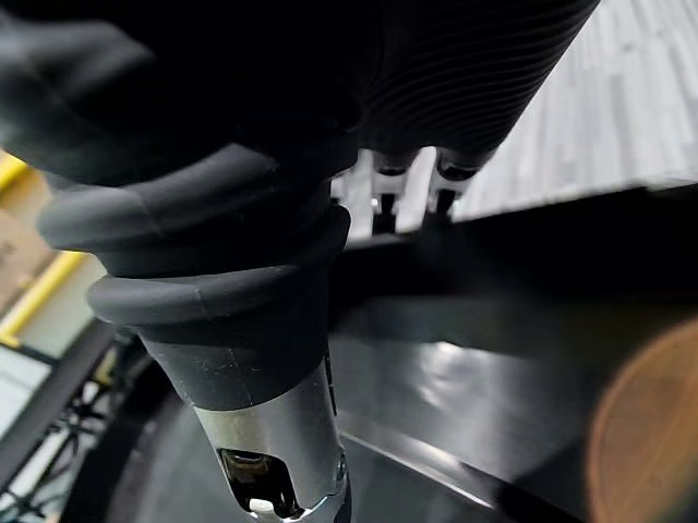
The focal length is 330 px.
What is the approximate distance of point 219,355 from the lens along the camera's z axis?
6.0 cm

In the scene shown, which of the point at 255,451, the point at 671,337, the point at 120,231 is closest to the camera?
the point at 120,231

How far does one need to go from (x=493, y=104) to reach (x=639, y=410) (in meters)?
0.09

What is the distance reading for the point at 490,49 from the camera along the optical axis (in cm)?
5.8

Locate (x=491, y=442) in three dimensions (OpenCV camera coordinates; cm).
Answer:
(5.0, 5.5, 10.9)

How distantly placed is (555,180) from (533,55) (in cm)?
85.0

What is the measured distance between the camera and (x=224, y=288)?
0.05 meters

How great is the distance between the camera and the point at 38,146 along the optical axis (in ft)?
0.13

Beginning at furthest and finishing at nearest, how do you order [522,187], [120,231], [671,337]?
[522,187], [671,337], [120,231]

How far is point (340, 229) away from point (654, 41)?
1207 mm

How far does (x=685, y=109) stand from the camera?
0.65 meters

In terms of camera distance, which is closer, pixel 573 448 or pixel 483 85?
pixel 483 85

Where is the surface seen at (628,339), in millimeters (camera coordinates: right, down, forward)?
(86, 19, 98)

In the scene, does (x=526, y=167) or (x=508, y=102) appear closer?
(x=508, y=102)

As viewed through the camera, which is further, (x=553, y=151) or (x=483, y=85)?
(x=553, y=151)

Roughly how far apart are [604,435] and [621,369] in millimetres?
19

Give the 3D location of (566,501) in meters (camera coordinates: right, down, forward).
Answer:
(0.061, 0.061, 0.088)

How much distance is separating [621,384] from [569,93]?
1083 mm

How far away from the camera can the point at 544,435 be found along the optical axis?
10.1 cm

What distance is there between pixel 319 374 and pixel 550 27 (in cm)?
8.7

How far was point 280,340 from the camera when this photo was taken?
61mm

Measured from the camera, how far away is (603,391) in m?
0.10

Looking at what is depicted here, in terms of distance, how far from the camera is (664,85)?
0.71 m
